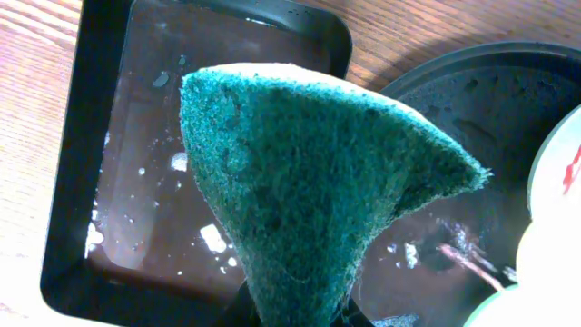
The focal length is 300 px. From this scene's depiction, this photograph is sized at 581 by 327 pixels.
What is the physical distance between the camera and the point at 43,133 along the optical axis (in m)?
0.247

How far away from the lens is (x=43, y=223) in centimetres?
25.8

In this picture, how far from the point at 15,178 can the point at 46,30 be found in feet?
0.419

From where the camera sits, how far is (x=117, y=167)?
9.81 inches

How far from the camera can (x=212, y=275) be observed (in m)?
0.268

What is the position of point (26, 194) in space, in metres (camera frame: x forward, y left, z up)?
(0.254, 0.231, -0.027)

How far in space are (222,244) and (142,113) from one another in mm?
132

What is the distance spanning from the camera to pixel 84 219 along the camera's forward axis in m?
0.244

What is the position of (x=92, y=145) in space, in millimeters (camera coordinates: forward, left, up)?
(230, 158, 14)

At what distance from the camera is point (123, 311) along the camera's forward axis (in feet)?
0.787

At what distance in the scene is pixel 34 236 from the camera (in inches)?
10.19

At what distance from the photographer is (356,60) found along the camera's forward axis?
9.83 inches

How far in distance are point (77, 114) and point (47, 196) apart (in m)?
0.100

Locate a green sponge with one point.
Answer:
(309, 183)

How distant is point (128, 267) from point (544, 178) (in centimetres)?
37.8

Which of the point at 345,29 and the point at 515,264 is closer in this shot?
the point at 345,29
